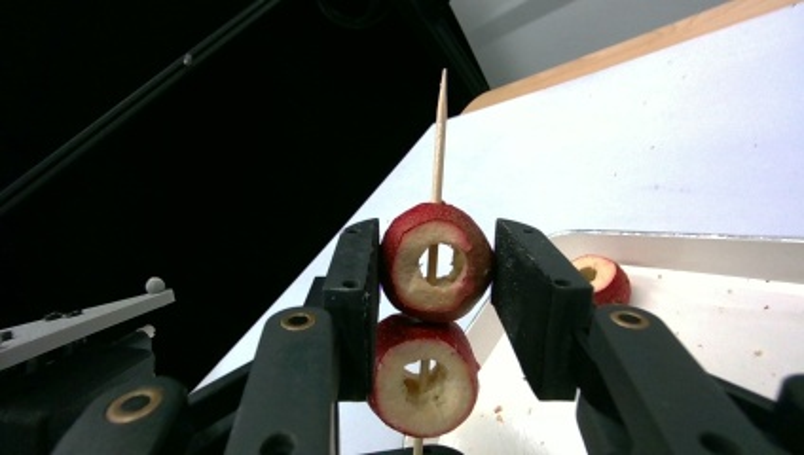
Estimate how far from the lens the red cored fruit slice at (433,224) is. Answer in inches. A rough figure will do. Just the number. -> 3
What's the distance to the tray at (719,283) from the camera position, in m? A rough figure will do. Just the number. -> 0.17
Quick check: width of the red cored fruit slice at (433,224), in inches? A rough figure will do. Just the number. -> 1
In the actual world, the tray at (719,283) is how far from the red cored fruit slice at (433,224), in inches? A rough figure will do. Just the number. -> 6
